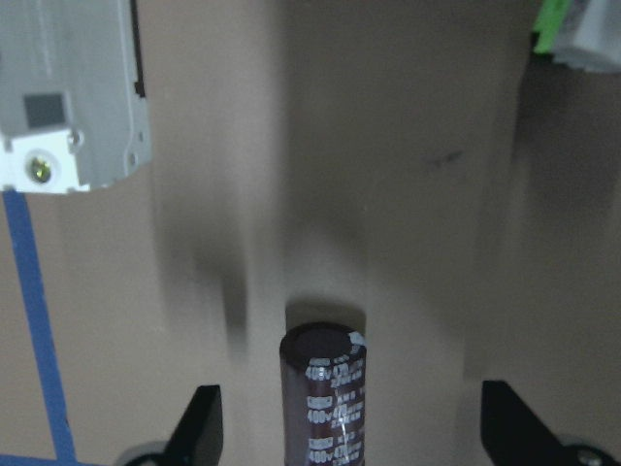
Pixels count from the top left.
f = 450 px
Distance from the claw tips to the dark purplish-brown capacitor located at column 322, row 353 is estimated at 2.5 centimetres.
